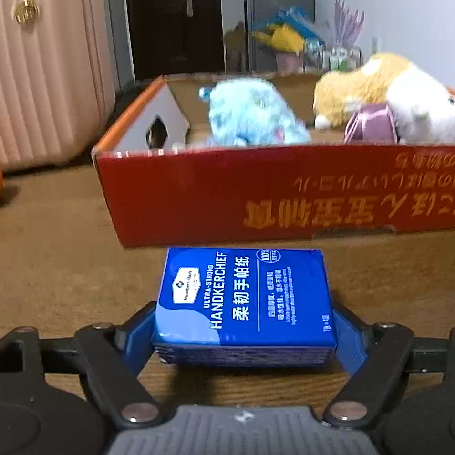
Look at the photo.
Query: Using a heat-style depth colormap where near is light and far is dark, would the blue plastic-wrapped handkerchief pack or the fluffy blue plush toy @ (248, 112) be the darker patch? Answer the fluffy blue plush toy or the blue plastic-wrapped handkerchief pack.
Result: the fluffy blue plush toy
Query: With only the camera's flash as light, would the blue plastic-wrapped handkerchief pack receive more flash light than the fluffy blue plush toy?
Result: yes
